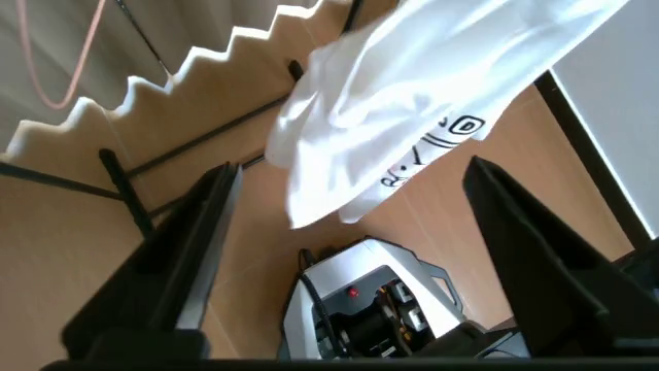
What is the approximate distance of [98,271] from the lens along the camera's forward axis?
1141 mm

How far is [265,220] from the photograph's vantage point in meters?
1.25

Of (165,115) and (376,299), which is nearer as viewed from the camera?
(376,299)

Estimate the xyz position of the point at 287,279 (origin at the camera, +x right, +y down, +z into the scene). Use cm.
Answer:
(-14.0, 34.7, 123.7)

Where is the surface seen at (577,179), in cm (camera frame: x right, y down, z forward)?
(112.2, -2.4, 148.4)

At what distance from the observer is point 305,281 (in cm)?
98.4

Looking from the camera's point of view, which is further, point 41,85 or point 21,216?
point 21,216

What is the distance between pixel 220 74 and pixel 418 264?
39.42 inches

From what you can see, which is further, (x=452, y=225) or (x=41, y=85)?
(x=452, y=225)

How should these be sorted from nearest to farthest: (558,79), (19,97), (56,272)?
1. (19,97)
2. (56,272)
3. (558,79)

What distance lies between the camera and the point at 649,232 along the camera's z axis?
138.7cm

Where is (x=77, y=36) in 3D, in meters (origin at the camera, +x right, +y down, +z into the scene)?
(-0.662, -0.397, 0.889)

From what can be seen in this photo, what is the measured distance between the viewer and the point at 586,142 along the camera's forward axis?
1446 mm

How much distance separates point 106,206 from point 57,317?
0.39m

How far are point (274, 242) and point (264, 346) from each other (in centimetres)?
36.8

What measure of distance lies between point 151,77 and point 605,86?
170.0 cm

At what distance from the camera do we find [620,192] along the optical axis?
4.638ft

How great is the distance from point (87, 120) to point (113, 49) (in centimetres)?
32.8

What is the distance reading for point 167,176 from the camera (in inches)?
47.81

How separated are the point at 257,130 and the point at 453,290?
2.950 ft

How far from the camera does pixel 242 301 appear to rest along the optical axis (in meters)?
1.20

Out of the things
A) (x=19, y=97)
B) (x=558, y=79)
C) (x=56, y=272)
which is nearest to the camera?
(x=19, y=97)

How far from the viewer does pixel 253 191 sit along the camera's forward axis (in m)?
1.26
